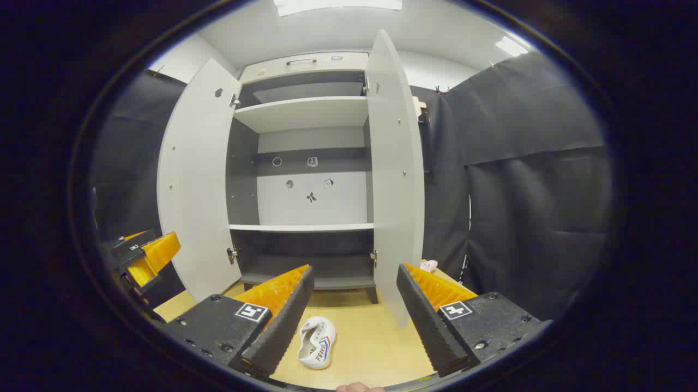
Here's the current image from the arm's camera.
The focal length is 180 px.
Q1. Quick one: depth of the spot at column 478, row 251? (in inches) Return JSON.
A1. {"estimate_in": 30.6}

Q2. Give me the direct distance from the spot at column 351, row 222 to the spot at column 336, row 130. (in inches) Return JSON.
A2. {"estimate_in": 16.3}

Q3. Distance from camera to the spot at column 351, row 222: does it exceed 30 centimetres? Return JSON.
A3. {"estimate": true}

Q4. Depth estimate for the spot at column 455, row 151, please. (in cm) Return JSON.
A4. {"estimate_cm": 83.9}

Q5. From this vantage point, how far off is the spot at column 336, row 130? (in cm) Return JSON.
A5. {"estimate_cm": 63.2}

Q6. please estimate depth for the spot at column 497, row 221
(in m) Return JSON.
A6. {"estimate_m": 0.648}

